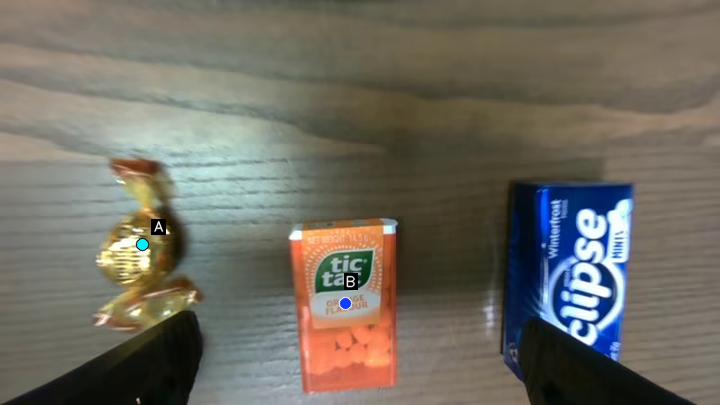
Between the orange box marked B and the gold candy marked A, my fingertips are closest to the orange box.
